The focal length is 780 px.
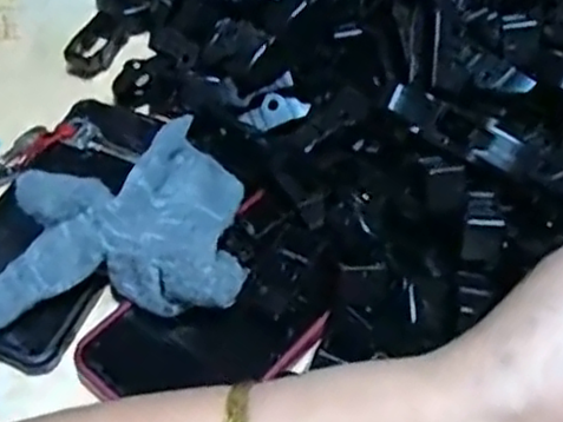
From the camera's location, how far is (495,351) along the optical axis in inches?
10.25

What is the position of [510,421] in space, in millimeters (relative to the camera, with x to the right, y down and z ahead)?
(73, 67, 251)

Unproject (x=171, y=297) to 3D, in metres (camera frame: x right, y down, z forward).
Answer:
(-0.048, 0.038, 0.340)

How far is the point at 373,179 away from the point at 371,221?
0.021m

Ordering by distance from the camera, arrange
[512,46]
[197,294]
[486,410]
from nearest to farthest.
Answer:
[486,410] → [197,294] → [512,46]

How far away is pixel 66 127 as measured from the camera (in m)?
0.431

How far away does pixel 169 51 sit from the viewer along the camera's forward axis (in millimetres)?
467

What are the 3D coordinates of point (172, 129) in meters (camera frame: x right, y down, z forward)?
(-0.058, -0.044, 0.416)

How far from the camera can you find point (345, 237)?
367 mm

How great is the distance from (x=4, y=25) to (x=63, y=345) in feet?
0.857

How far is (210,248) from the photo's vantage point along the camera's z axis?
1.112 feet

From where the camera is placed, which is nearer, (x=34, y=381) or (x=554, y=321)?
(x=554, y=321)

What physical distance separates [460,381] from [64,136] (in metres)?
0.265

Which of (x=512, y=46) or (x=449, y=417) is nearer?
(x=449, y=417)

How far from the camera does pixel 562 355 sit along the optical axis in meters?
0.251

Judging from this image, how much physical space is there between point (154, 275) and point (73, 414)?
0.075 m

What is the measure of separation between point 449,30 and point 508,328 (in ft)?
0.556

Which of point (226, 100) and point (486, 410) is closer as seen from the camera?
point (486, 410)

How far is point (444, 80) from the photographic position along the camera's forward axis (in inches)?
14.95

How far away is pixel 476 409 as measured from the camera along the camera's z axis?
0.827 ft

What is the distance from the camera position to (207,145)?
1.348 ft

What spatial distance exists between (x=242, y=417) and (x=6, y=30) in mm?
354

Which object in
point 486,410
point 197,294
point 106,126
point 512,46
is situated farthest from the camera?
point 106,126
